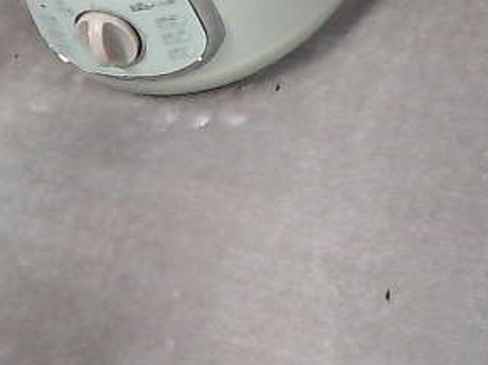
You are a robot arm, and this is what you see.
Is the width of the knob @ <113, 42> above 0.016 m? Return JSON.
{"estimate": true}

